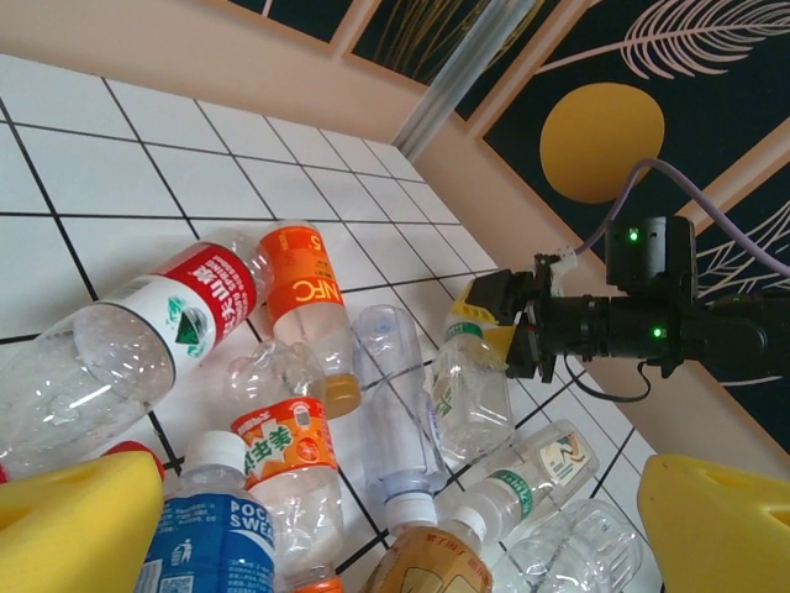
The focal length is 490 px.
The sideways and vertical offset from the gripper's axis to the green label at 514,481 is 3.5 inches right and 8.4 inches down.
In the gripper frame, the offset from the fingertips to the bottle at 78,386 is 5.8 inches left, 2.4 inches down and 4.4 inches forward.
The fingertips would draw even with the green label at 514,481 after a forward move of 7.9 inches.
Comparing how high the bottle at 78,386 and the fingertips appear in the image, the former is higher.
